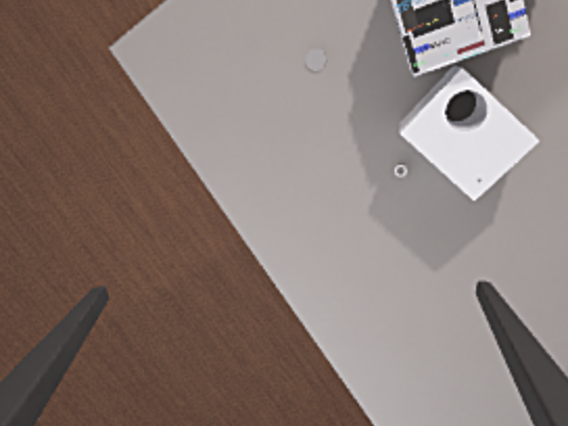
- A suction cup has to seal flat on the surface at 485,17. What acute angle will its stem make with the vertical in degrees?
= 0
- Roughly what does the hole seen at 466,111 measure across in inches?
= 1.5
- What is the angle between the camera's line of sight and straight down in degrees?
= 24
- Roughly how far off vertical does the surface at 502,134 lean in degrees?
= 90
